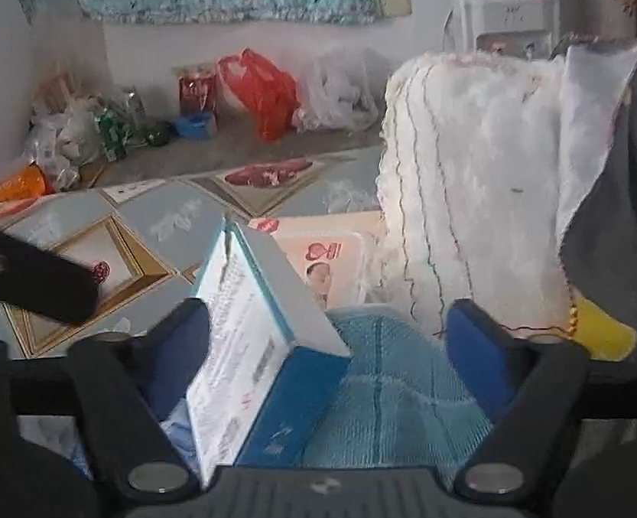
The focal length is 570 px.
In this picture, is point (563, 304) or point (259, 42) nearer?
point (563, 304)

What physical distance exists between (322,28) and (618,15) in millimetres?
879

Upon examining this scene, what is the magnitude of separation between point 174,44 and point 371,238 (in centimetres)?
165.1

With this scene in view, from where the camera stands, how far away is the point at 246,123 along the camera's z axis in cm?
176.9

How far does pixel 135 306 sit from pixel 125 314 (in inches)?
0.41

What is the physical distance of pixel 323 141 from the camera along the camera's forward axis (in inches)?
62.08

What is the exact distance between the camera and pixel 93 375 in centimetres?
8.2

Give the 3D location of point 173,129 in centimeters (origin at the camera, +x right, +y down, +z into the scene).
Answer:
(-48.9, -42.5, 182.6)

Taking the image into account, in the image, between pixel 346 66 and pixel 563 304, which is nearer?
pixel 563 304

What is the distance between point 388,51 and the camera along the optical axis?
1640 millimetres

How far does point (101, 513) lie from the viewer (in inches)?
2.14

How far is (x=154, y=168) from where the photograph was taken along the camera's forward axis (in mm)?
1628

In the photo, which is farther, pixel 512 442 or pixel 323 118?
pixel 323 118

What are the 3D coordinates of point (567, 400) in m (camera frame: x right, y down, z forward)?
(0.035, 0.021, 0.074)

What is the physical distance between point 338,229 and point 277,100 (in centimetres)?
139.1

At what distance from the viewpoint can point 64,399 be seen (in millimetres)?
80

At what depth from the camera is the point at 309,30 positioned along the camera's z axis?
1.64m

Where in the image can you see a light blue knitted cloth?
[394, 383]
